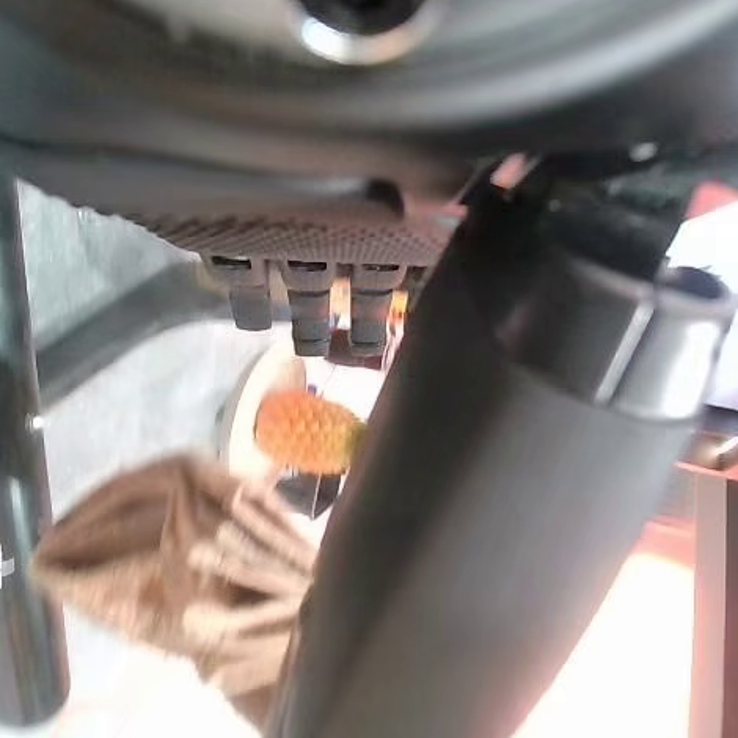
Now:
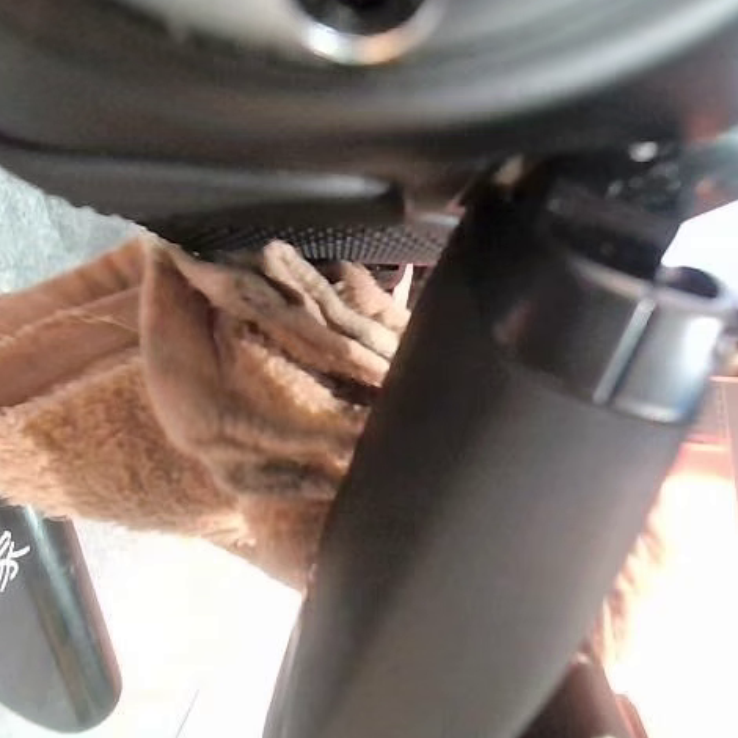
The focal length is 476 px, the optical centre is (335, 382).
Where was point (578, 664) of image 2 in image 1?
out of view
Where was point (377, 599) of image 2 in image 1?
on the gripper
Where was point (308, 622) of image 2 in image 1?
on the gripper
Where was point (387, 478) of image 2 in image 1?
on the gripper
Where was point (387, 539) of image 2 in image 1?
on the gripper
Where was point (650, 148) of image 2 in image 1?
on the gripper
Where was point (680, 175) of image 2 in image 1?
on the gripper
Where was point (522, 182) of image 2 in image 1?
on the gripper
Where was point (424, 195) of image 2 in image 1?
on the gripper
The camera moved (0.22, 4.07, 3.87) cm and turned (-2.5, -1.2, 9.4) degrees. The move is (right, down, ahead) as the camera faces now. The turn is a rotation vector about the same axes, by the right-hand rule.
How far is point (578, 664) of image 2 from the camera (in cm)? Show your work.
In image 1: out of view, so can't triangulate
Depth by eye ~ 8.3 cm
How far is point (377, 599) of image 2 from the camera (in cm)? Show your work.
In image 1: it moves with the camera, so can't triangulate
Depth by eye ~ 7.0 cm
